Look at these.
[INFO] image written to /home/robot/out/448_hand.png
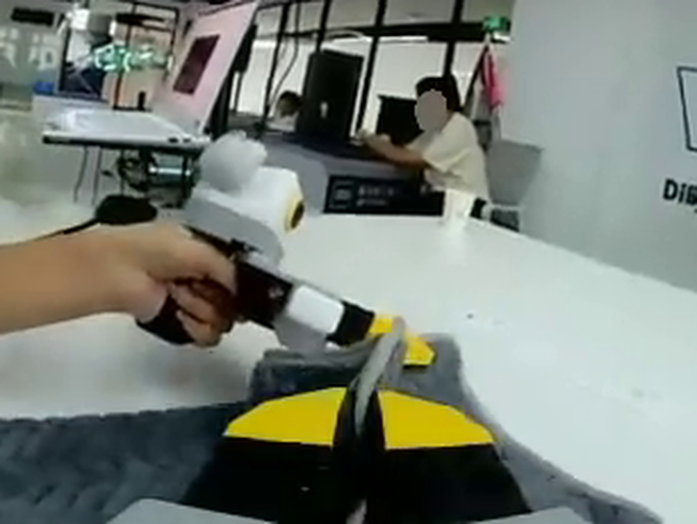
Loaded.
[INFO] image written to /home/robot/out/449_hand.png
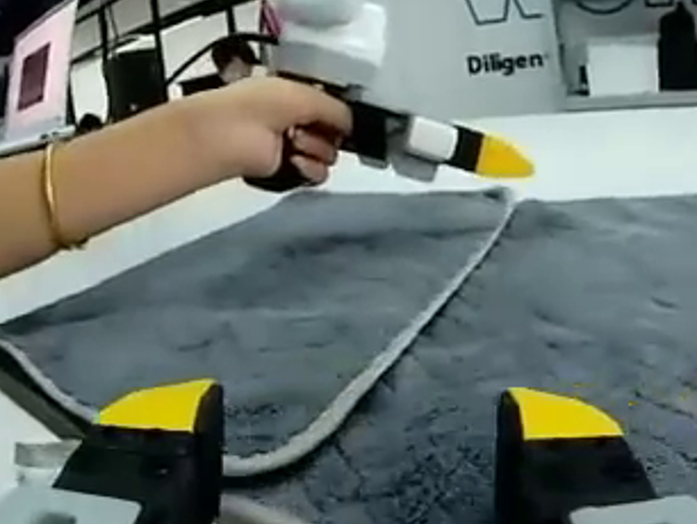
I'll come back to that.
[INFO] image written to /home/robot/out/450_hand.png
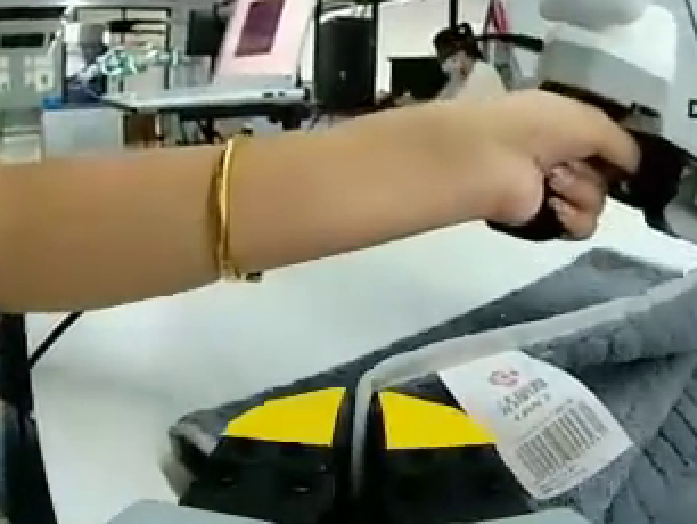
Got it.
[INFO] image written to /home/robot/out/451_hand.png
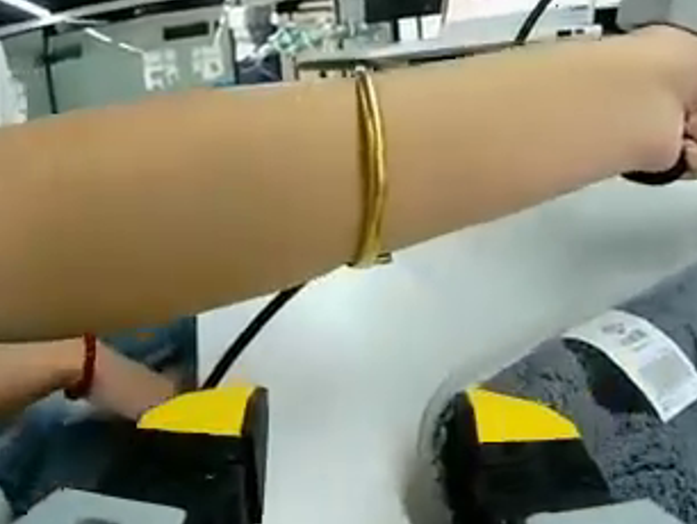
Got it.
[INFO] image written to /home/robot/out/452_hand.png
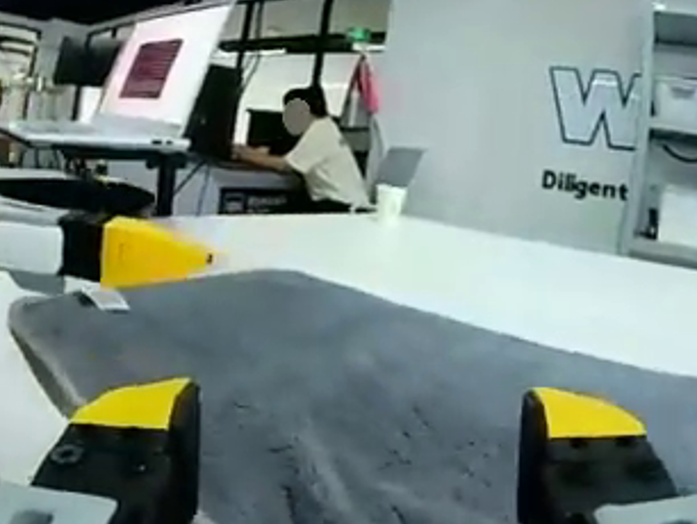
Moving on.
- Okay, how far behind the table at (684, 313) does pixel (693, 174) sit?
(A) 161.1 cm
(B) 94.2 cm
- A
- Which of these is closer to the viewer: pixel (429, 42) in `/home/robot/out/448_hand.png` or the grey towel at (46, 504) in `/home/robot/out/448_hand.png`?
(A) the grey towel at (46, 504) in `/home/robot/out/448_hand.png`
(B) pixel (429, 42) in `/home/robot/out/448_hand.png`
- A
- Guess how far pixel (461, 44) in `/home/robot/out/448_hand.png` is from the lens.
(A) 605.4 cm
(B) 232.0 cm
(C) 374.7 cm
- C
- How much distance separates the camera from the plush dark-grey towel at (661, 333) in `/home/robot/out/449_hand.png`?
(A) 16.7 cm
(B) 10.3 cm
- A
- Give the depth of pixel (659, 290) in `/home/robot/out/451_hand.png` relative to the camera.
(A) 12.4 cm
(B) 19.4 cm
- B
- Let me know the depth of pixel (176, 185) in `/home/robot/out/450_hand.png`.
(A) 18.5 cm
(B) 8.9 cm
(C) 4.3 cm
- A
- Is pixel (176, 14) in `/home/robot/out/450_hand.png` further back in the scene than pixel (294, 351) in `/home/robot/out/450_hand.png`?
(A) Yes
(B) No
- A
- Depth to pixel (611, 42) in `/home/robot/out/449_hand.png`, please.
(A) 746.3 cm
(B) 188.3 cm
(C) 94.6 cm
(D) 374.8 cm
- B
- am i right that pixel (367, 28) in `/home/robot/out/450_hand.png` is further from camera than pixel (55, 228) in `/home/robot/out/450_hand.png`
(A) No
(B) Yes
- B
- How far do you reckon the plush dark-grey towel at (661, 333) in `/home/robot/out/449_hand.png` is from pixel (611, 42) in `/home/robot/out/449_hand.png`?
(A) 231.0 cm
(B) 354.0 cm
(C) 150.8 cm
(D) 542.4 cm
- A
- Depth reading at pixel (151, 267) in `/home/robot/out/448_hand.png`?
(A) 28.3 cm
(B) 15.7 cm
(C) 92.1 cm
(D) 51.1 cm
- A
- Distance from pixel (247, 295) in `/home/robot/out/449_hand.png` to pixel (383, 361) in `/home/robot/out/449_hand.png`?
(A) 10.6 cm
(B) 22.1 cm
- A
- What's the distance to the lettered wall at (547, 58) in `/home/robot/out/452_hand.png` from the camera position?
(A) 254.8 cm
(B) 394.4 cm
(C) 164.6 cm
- A
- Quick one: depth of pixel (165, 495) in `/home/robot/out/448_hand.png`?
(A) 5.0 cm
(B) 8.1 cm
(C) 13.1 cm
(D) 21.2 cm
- D
